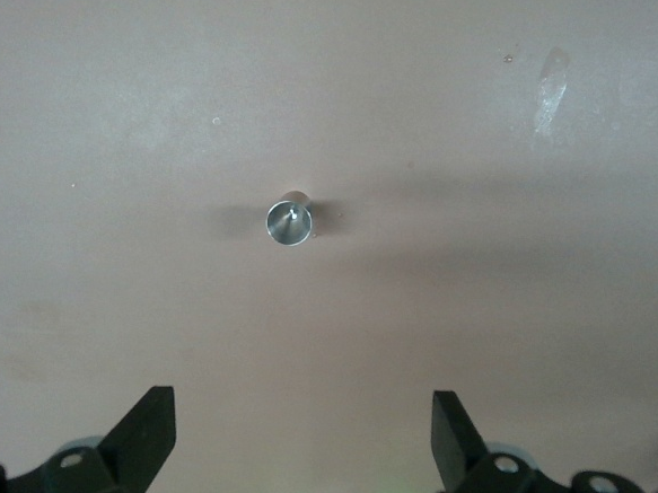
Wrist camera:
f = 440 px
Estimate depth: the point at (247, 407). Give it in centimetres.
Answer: 64.1 centimetres
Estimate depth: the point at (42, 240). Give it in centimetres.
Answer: 57.9 centimetres
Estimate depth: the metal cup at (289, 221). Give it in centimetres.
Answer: 48.0 centimetres
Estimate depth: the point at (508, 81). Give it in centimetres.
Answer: 54.5 centimetres
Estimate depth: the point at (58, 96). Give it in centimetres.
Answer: 53.9 centimetres
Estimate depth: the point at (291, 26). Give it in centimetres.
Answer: 52.6 centimetres
